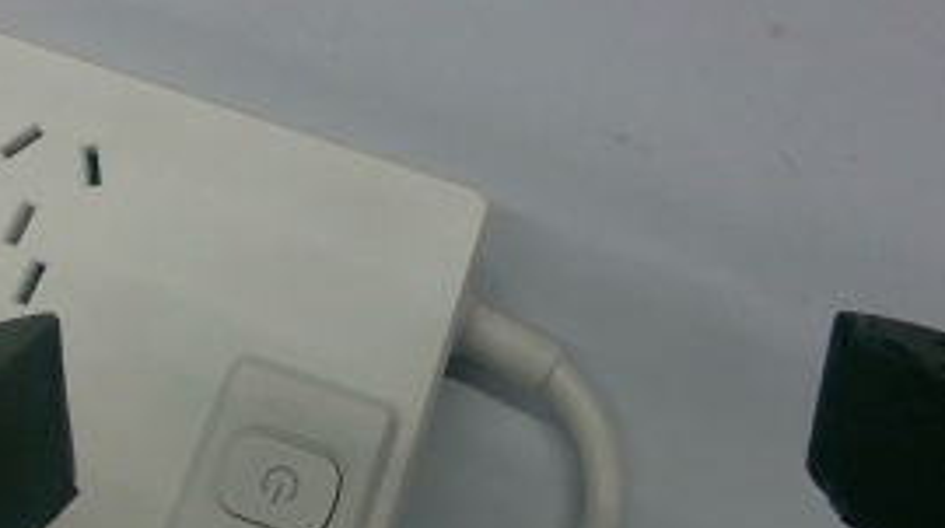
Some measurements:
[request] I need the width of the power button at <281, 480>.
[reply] 1.3 cm
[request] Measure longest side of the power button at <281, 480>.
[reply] 1.8 cm
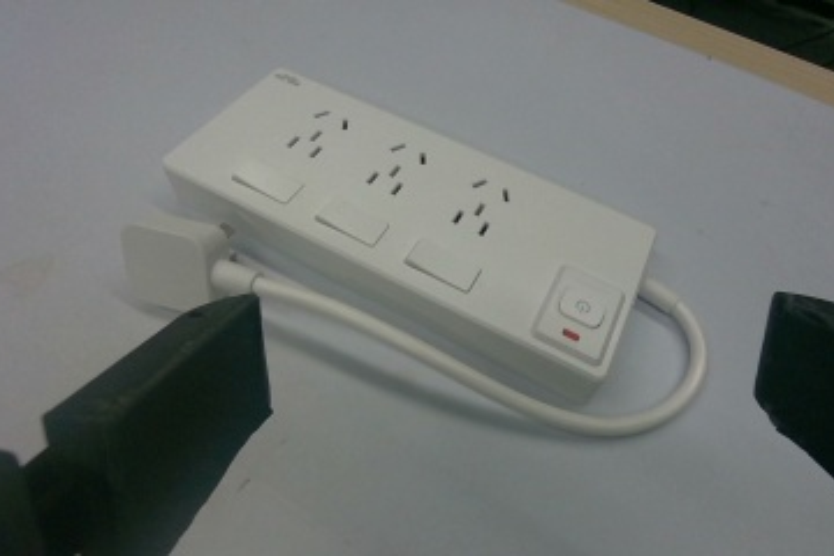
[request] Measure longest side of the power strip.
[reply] 20.9 cm
